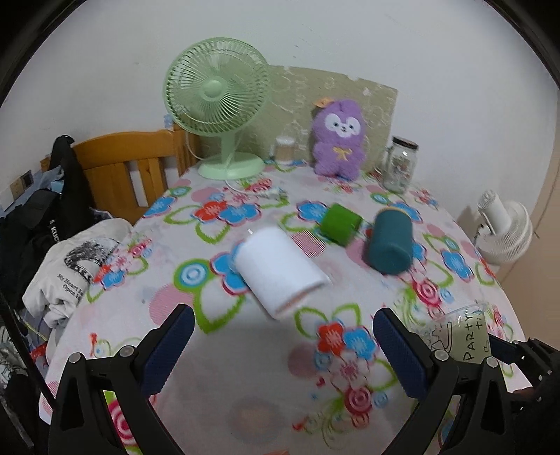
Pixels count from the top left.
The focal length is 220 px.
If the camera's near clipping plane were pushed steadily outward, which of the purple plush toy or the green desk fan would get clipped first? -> the green desk fan
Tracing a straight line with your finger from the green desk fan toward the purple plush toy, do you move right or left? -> right
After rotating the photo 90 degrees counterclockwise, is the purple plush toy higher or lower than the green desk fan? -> higher
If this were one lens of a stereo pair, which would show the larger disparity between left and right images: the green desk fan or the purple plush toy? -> the green desk fan
